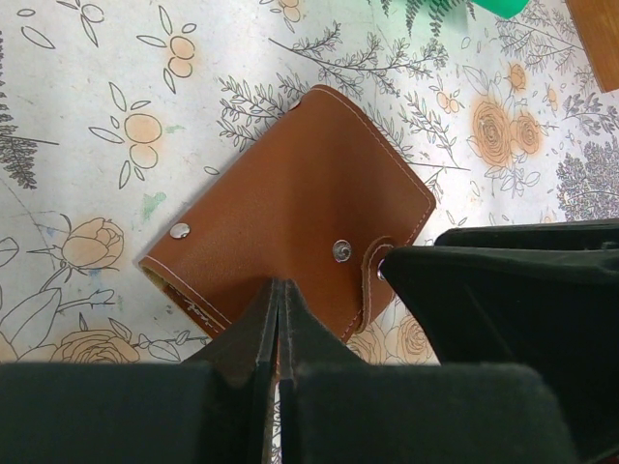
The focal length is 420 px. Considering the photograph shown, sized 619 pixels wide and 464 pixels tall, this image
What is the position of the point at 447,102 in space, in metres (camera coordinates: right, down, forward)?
(0.078, -0.074, 0.243)

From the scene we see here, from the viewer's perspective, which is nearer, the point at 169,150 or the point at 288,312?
the point at 288,312

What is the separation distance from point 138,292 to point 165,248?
19 millimetres

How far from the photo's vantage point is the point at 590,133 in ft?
1.127

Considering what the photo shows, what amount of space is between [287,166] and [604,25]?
329 millimetres

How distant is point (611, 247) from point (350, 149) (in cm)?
9.4

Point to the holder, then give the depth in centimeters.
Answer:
(290,207), 15.6 centimeters

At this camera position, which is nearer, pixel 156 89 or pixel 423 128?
pixel 156 89

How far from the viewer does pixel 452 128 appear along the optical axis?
0.243 metres

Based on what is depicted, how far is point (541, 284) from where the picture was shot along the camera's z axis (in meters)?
0.110

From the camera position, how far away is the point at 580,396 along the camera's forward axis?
0.107m

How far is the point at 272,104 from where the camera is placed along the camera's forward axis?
0.175 m

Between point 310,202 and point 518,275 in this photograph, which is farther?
point 310,202

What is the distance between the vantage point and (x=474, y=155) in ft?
0.829

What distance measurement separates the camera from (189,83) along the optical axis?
0.155 m

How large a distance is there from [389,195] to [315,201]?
0.117ft

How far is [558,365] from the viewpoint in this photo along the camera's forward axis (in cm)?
11.1

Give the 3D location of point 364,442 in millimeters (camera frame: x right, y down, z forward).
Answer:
(4, 15, 30)
